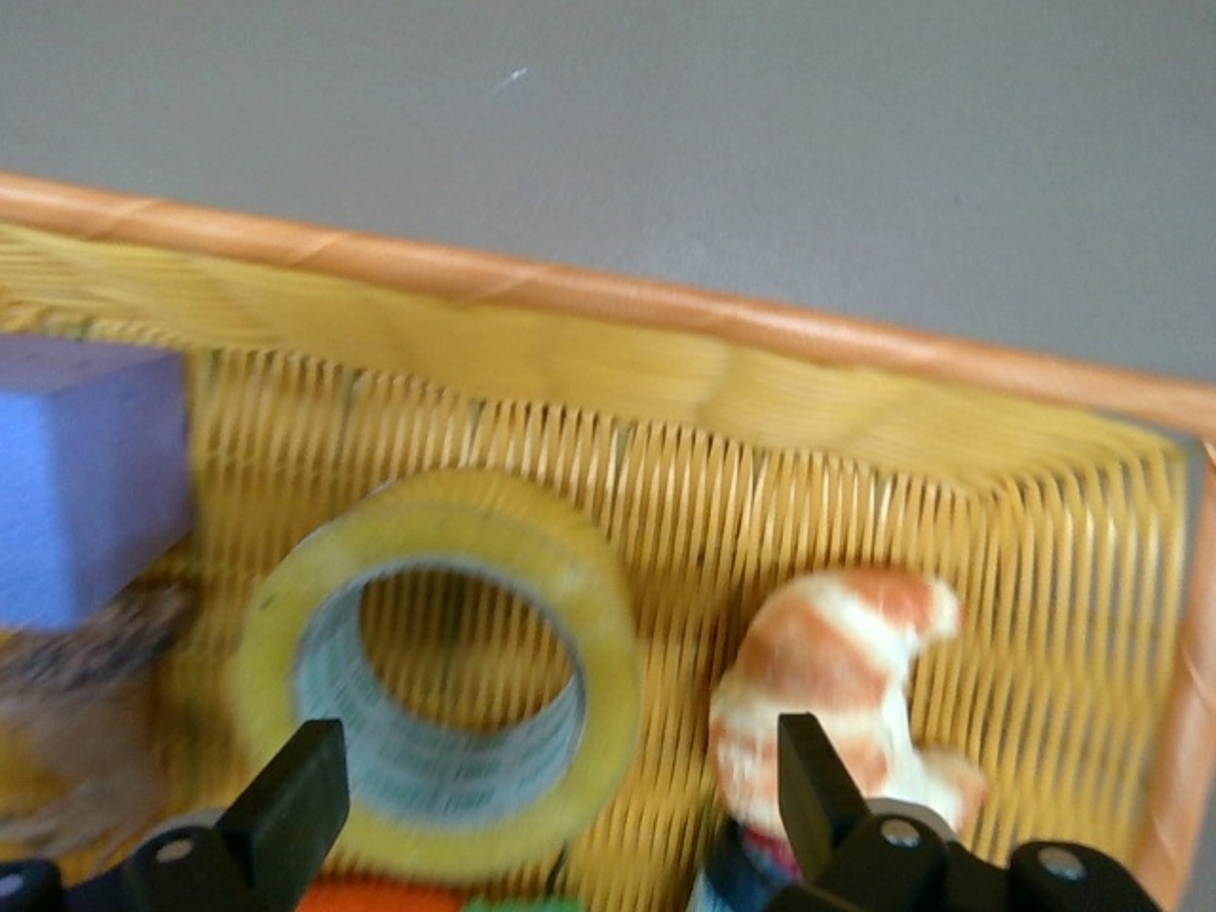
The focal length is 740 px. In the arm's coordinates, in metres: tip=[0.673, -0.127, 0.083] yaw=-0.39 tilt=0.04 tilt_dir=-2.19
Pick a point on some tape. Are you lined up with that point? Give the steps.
Tape: pixel (605, 627)
Where the gripper would land: (572, 661)
Offset right in the image ≈ 0.009 m
Offset up in the image ≈ 0.009 m
Image right, in the arm's axes = (cos(yaw), sin(yaw)) = (cos(-0.39), sin(-0.39)) = (0.925, -0.380)
Image up, in the arm's axes = (-sin(yaw), cos(yaw)) = (0.380, 0.925)
Move = offset right × image right + offset up × image up = 0.009 × (0.925, -0.380) + 0.009 × (0.380, 0.925) = (0.012, 0.005) m
Goal = tip + move = (0.673, -0.127) + (0.012, 0.005) = (0.685, -0.122) m
Length of the move = √(0.012² + 0.005²) = 0.013 m
Lined up (within 0.02 m)? 0.013 < 0.02, so yes
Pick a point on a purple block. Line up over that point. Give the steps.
Purple block: pixel (76, 475)
Where the gripper would land: (572, 661)
Offset right in the image ≈ -0.120 m
Offset up in the image ≈ 0.053 m
Image right, in the arm's axes = (cos(yaw), sin(yaw)) = (cos(-0.39), sin(-0.39)) = (0.925, -0.380)
Image up, in the arm's axes = (-sin(yaw), cos(yaw)) = (0.380, 0.925)
Move = offset right × image right + offset up × image up = -0.120 × (0.925, -0.380) + 0.053 × (0.380, 0.925) = (-0.091, 0.095) m
Goal = tip + move = (0.673, -0.127) + (-0.091, 0.095) = (0.582, -0.032) m
Length of the move = √((-0.091)² + 0.095²) = 0.132 m
Lined up before the move (within 0.02 m)? 0.132 ≥ 0.02, so no
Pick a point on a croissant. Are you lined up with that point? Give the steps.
Croissant: pixel (836, 656)
Where the gripper would land: (572, 661)
Offset right in the image ≈ 0.072 m
Offset up in the image ≈ -0.003 m
Image right, in the arm's axes = (cos(yaw), sin(yaw)) = (cos(-0.39), sin(-0.39)) = (0.925, -0.380)
Image up, in the arm's axes = (-sin(yaw), cos(yaw)) = (0.380, 0.925)
Move = offset right × image right + offset up × image up = 0.072 × (0.925, -0.380) + (-0.003) × (0.380, 0.925) = (0.065, -0.030) m
Goal = tip + move = (0.673, -0.127) + (0.065, -0.030) = (0.738, -0.157) m
Length of the move = √(0.065² + (-0.030)²) = 0.072 m
Lined up (within 0.02 m)? 0.072 ≥ 0.02, so no
